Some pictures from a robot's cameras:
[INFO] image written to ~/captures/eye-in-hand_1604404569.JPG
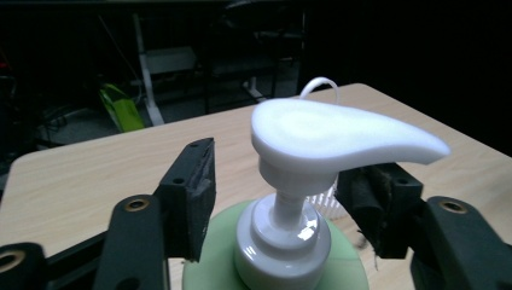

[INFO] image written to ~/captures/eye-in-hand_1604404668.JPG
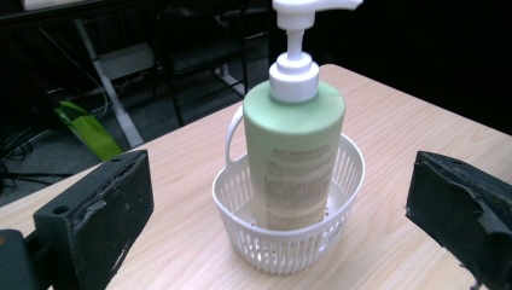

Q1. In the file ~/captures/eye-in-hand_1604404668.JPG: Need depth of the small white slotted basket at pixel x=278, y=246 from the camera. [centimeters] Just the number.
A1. 24

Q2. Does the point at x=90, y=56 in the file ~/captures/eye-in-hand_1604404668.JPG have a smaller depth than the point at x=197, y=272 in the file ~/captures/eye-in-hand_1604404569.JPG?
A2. No.

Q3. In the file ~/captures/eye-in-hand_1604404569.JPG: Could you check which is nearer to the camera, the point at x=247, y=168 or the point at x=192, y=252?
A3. point at x=192, y=252

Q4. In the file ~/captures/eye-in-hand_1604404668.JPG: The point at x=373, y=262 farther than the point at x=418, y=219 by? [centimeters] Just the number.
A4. 21

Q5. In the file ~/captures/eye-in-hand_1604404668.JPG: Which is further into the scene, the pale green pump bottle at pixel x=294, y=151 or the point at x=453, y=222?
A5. pale green pump bottle at pixel x=294, y=151

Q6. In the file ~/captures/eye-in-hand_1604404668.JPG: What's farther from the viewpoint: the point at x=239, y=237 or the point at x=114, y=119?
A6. point at x=114, y=119

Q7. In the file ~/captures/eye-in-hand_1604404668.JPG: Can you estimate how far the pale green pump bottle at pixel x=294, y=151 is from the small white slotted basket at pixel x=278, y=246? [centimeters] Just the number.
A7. 11

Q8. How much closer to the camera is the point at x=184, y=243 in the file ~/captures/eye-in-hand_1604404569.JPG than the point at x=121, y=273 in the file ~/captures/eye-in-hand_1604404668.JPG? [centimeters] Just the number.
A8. 22

